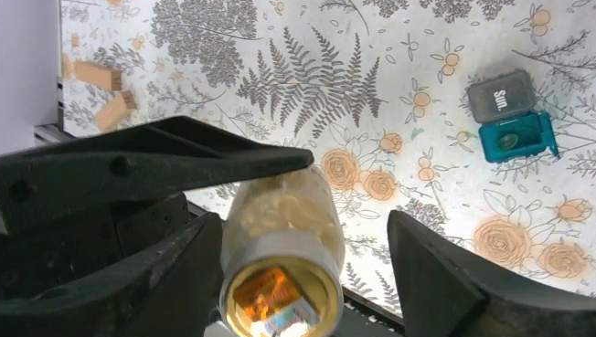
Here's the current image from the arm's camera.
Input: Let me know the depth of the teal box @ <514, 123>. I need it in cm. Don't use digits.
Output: Twenty-six centimetres
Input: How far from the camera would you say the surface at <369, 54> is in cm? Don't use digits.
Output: Thirty-three centimetres
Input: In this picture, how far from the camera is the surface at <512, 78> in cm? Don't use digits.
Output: Twenty-five centimetres
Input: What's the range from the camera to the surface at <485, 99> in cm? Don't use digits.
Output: Twenty-seven centimetres
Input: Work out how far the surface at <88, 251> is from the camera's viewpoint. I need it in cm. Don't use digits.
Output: Sixteen centimetres
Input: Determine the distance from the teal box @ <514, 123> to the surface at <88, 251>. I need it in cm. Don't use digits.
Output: Twenty-six centimetres
